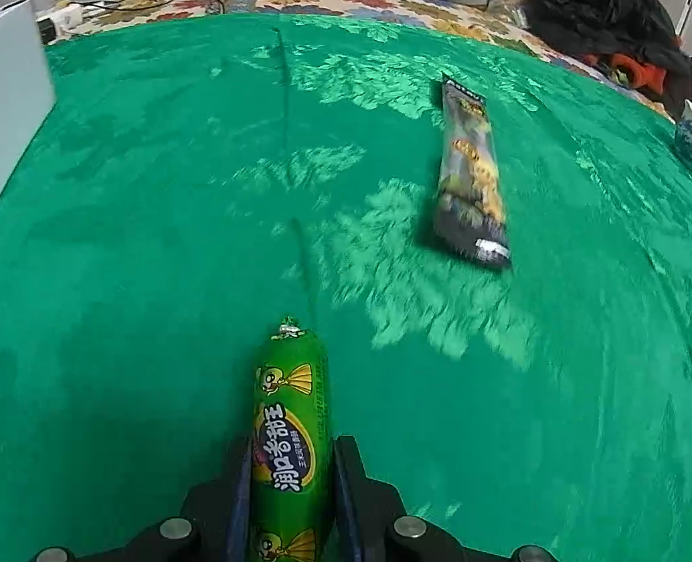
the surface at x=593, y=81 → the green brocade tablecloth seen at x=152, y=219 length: 27.0 inches
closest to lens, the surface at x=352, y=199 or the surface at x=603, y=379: the surface at x=603, y=379
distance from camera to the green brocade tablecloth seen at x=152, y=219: 7.3 inches
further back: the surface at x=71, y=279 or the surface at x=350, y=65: the surface at x=350, y=65
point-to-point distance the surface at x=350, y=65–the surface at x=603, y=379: 12.3 inches
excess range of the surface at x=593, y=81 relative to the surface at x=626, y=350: 13.7 inches
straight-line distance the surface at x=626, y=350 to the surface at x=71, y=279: 11.0 inches
